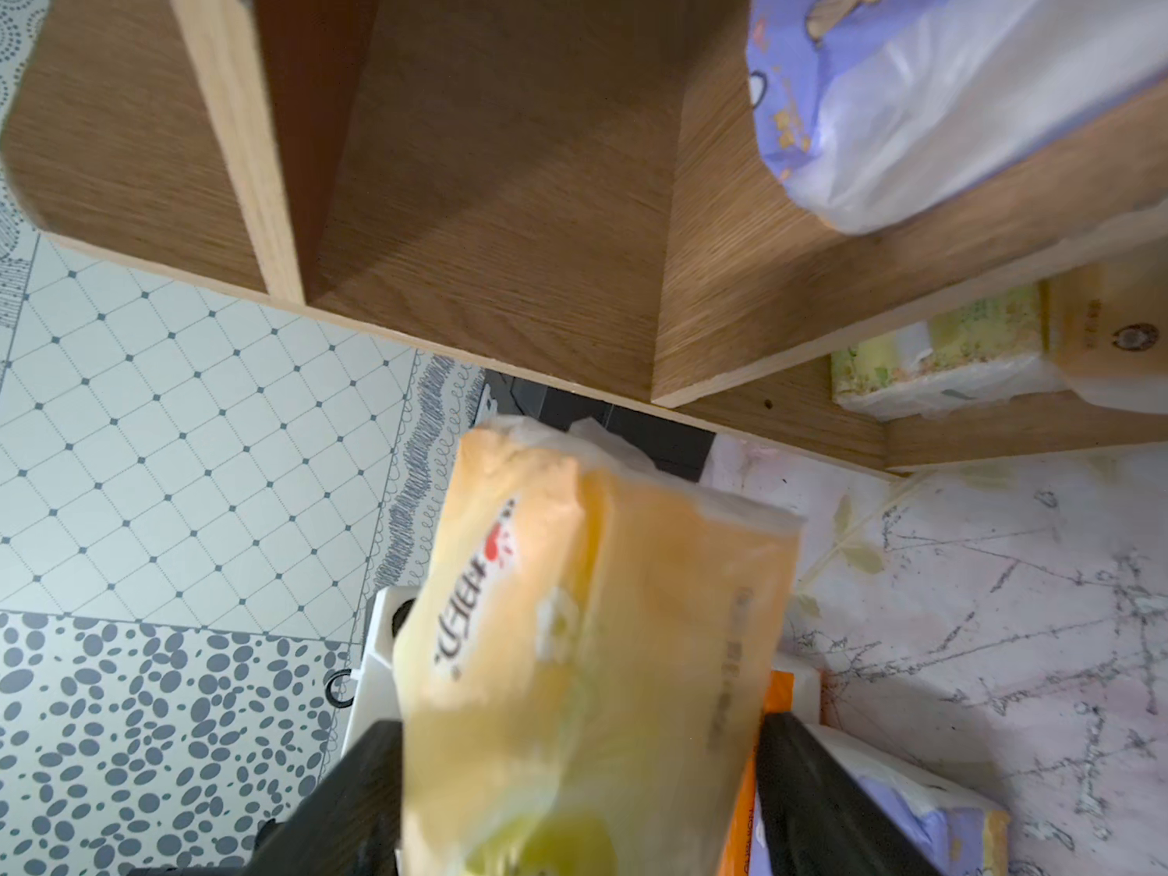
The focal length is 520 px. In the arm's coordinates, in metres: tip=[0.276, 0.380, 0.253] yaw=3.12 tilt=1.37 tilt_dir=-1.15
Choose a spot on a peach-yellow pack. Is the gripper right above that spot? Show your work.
Peach-yellow pack: at (586, 642)
Where the gripper would land: (580, 744)
Offset right in the image: about 0.028 m
Offset up in the image: about 0.008 m
Image right, in the arm's axes = (cos(yaw), sin(yaw)) = (cos(3.12), sin(3.12)) = (-1.000, 0.022)
Image up, in the arm's axes = (-sin(yaw), cos(yaw)) = (-0.022, -1.000)
Move = offset right * image right + offset up * image up = 0.028 * (-1.000, 0.022) + 0.008 * (-0.022, -1.000) = (-0.028, -0.007) m
New position = tip + move = (0.276, 0.380) + (-0.028, -0.007) = (0.248, 0.373) m
Distance to move = sqrt((-0.028)^2 + (-0.007)^2) = 0.029 m
Lined up (within 0.02 m)? 0.029 >= 0.02, so no
